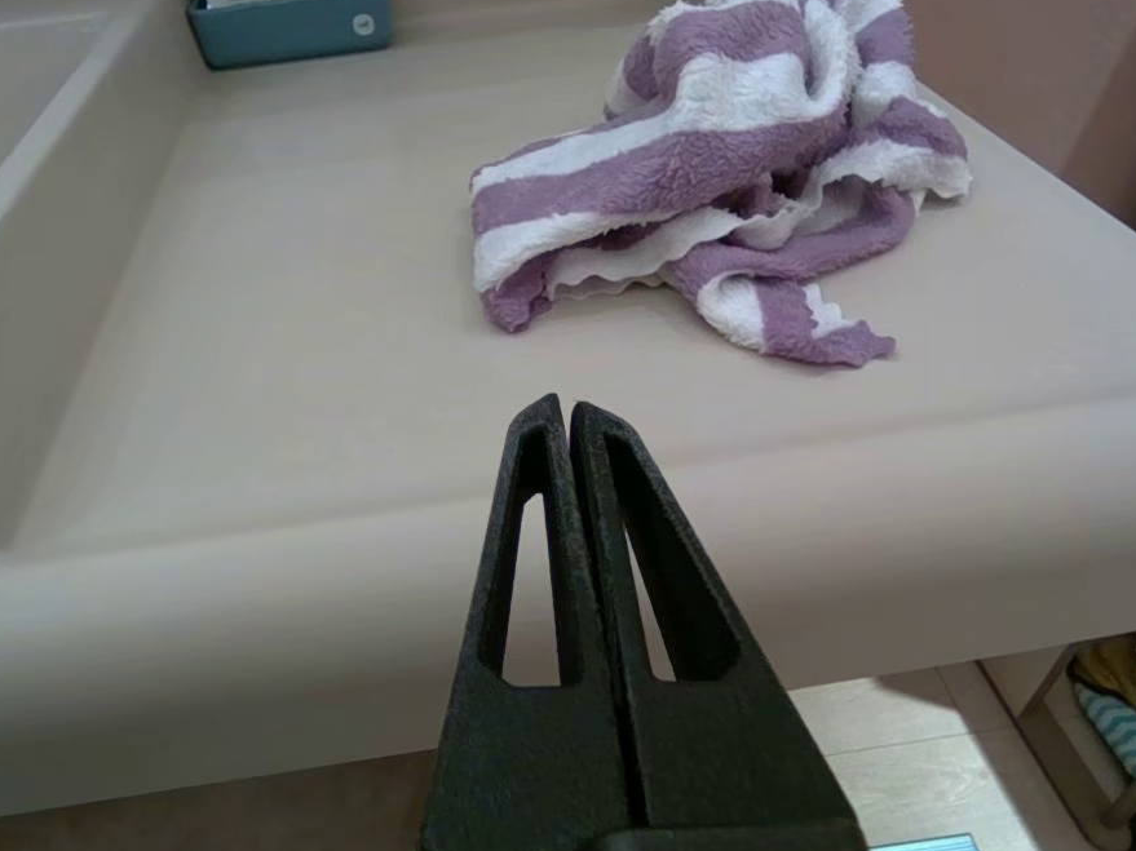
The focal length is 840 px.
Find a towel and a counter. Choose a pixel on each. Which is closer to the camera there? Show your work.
Towel: at (711, 173), depth ≈ 26.2 cm
Counter: at (304, 315), depth ≈ 29.0 cm
Compare the depths: 26.2 < 29.0
Closer to the camera: towel
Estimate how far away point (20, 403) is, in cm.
24.6
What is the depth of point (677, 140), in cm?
25.9
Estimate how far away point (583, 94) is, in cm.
39.6
